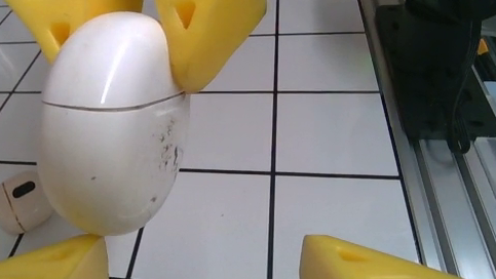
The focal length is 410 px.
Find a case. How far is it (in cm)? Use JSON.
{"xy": [115, 135], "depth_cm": 7.3}
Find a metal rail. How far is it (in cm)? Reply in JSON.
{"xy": [477, 187], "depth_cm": 30.3}
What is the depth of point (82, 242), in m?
0.08
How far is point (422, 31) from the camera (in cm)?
35.6
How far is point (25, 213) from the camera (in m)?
0.32
